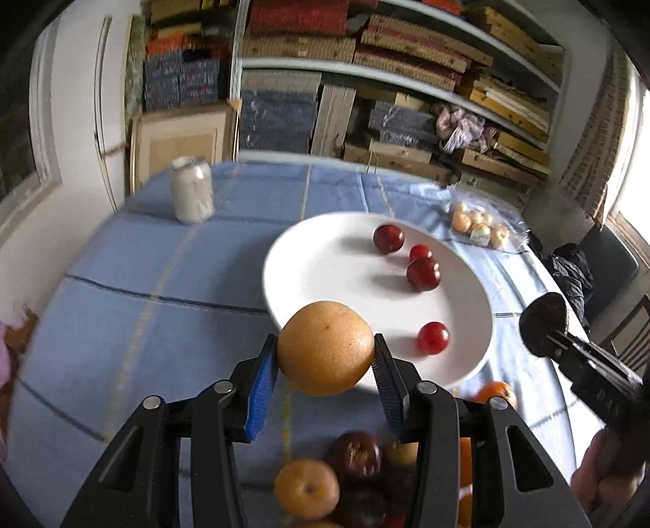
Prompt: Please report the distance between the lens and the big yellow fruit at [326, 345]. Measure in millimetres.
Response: That's 98 millimetres.

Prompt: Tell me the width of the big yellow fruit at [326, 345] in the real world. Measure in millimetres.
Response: I'd say 40 millimetres.

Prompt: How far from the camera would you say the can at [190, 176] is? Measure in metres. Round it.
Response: I'd say 0.28 metres.

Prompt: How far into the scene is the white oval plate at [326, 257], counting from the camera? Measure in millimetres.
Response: Roughly 300 millimetres.

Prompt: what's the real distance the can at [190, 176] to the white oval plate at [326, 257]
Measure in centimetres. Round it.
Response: Around 22 centimetres.

